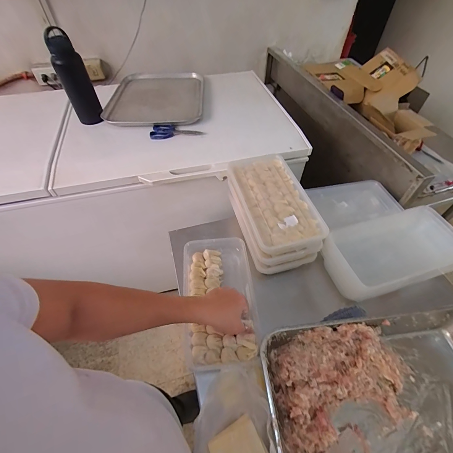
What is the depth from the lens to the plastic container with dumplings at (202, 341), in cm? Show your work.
Edges: (209, 239), (220, 368)
Real span across the view ≈ 33.7 cm
Apparent span = √((220 - 209)² + (368 - 239)²) = 129 px
Focal length ≈ 250 px
Distance from the camera = focal length · real span / apparent span = 250 · 33.7 / 129 = 65.3 cm
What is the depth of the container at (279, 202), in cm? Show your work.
Edges: (254, 157), (298, 252)
Real span across the view ≈ 28.8 cm
Apparent span = √((298 - 254)² + (252 - 157)²) = 105 px
Distance from the camera = focal length · real span / apparent span = 250 · 28.8 / 105 = 68.6 cm
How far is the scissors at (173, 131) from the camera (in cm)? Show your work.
Edges: (149, 133), (205, 133)
Real span across the view ≈ 19.5 cm
Apparent span = 205 - 149 = 56 px
Distance from the camera = focal length · real span / apparent span = 250 · 19.5 / 56 = 87.1 cm
